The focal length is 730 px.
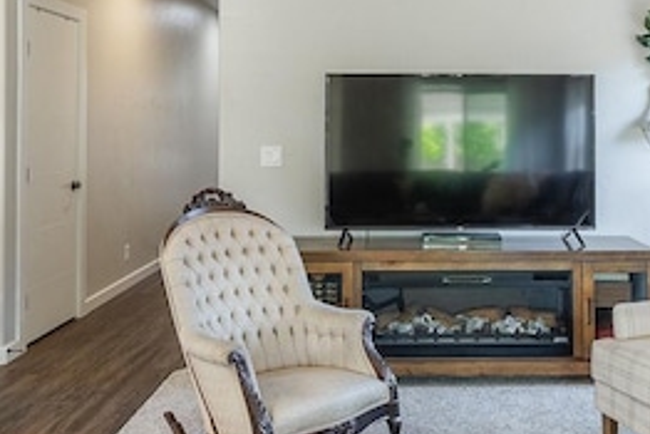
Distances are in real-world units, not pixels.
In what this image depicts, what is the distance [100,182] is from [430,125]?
2790mm

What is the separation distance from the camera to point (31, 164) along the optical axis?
4519 millimetres

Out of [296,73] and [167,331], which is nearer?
[296,73]

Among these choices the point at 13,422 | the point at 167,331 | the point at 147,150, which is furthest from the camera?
the point at 147,150

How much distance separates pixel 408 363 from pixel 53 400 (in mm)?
1697

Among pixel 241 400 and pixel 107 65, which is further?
pixel 107 65

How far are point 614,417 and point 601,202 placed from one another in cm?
153

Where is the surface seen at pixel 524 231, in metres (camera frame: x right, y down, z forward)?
(1.11, 0.07, 3.94)

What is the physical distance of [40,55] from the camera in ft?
14.9

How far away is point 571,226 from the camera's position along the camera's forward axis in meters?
3.69

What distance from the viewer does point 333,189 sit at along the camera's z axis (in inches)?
149

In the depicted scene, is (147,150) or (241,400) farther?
(147,150)

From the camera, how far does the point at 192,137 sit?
7.38 meters

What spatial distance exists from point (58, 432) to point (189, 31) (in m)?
4.70

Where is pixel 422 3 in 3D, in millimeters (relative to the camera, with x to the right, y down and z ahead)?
(551, -1195, 3893)

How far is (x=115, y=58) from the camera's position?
5.58 m

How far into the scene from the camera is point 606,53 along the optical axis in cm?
383

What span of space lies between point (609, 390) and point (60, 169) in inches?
143

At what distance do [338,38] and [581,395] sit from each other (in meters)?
2.23

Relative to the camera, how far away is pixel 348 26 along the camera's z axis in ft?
12.9

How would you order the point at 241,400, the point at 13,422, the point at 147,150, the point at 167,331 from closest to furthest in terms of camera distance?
the point at 241,400 < the point at 13,422 < the point at 167,331 < the point at 147,150

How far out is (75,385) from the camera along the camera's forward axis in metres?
3.97

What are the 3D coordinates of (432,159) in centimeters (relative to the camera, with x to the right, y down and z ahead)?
(57, -30, 370)
